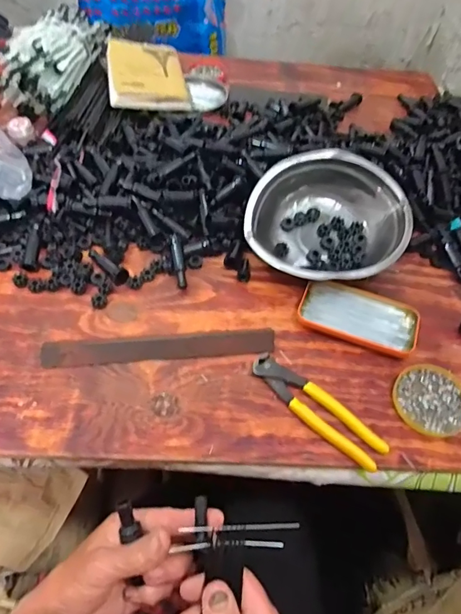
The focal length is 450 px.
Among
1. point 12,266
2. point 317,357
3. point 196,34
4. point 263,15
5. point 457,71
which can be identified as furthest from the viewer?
point 263,15

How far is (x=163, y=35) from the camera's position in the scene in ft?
5.051

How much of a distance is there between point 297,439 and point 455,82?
145.1 centimetres

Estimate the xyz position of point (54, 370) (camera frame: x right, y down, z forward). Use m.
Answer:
(-0.197, 0.071, 0.502)

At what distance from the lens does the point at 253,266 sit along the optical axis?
0.619m

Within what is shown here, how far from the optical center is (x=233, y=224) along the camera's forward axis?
0.622 m

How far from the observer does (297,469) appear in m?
0.473

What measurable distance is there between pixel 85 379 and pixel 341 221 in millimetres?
409

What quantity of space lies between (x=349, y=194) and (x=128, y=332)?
0.377 metres

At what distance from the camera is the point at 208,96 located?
878mm

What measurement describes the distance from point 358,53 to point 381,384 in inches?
69.49

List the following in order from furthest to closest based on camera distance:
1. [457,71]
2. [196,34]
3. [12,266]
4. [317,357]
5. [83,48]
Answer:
[196,34] → [457,71] → [83,48] → [12,266] → [317,357]

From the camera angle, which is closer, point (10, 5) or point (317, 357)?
point (317, 357)

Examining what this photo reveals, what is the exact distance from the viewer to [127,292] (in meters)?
0.575

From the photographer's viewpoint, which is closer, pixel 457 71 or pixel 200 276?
pixel 200 276

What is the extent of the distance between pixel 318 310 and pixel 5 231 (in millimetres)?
438

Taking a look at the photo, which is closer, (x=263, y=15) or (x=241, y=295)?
(x=241, y=295)

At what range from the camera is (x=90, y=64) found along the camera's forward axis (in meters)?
0.897

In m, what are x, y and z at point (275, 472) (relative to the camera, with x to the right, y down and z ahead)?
(0.048, 0.178, 0.481)

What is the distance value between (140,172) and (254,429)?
0.404 meters

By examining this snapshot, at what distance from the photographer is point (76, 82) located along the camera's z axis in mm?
836

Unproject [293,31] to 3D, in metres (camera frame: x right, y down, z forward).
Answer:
(0.250, -1.092, 1.769)

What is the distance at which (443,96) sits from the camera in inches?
38.72
